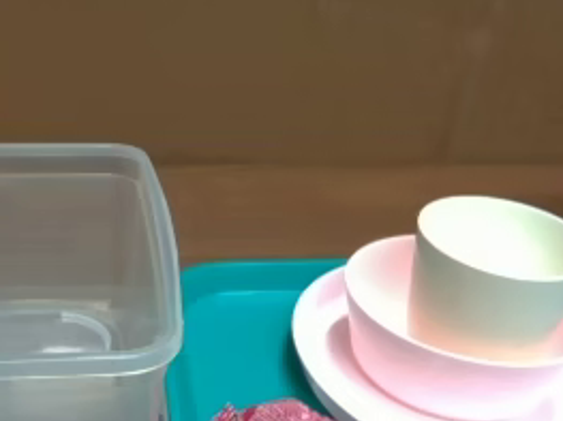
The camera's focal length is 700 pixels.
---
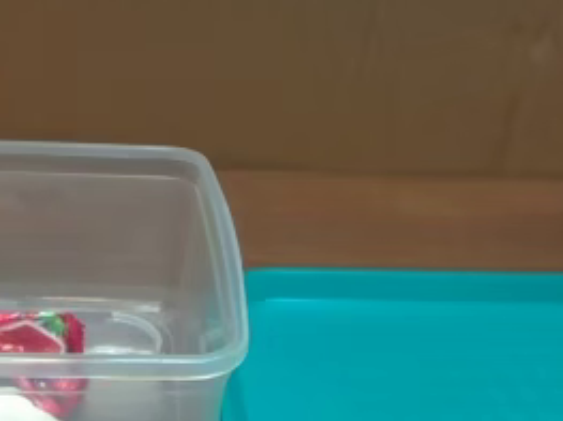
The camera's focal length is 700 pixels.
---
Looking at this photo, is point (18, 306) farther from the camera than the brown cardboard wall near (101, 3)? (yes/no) no
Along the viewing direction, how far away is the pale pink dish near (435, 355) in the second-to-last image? about 12.9 inches
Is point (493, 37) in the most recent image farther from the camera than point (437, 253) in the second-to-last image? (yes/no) yes
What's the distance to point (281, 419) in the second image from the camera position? about 13.7 inches
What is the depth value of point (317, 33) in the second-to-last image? about 24.0 inches
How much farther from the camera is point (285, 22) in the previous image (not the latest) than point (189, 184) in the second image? 9.2 inches
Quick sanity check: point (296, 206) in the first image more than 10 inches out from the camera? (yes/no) yes
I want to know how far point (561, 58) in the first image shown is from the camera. about 26.4 inches
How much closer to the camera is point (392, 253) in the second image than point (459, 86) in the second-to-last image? 5.1 inches
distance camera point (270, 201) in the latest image about 22.9 inches
